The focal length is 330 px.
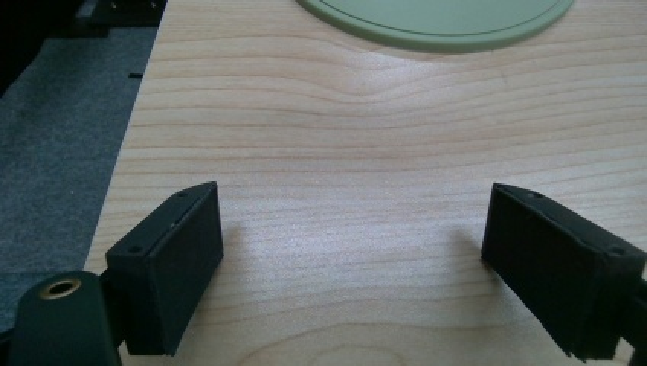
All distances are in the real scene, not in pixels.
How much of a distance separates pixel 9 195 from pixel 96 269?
998 millimetres

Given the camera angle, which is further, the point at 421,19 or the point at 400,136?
the point at 421,19

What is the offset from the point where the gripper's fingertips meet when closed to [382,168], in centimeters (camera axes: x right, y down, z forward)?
(1.1, -1.3, 0.1)

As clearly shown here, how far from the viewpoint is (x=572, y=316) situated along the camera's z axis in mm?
63

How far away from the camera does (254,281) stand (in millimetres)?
97

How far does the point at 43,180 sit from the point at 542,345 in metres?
1.064

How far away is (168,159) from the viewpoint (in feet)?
0.382

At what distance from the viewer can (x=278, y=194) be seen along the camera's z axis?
0.110 metres

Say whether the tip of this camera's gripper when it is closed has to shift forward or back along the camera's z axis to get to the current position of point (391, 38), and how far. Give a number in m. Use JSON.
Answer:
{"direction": "forward", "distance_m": 0.028}

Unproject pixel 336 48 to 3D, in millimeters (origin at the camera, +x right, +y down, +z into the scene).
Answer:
(6, -59, 143)

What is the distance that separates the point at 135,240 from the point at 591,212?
13.1 cm

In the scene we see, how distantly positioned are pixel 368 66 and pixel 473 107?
0.045 m

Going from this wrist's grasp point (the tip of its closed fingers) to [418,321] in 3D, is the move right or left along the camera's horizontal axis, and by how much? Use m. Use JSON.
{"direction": "right", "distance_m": 0.017}

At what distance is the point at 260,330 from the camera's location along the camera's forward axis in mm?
90

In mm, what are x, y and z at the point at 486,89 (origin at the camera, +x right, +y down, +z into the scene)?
(65, -38, 132)

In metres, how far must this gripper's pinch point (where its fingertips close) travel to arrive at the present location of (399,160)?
0.023

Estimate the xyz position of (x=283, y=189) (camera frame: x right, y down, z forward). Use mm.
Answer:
(-14, 2, 111)

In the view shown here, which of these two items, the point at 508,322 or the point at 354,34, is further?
the point at 354,34

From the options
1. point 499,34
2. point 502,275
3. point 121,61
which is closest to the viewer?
point 502,275

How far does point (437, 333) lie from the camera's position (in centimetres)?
9.0

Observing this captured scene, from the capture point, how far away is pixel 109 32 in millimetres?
1093

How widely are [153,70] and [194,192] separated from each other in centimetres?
8.3

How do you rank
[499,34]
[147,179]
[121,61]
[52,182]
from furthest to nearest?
[121,61]
[52,182]
[499,34]
[147,179]

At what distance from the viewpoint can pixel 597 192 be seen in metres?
0.110

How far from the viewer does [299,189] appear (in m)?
0.111

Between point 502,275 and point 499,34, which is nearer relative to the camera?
point 502,275

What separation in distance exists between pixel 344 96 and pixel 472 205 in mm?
62
